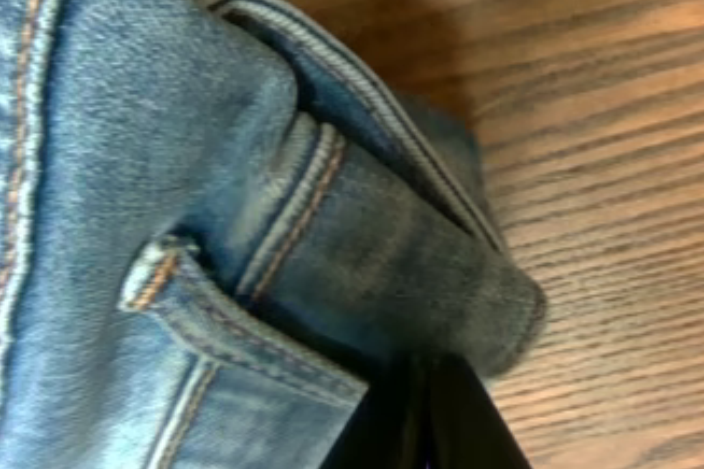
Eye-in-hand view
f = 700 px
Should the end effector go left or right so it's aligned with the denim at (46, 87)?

left

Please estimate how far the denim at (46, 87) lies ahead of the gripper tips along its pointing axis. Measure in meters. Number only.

0.012

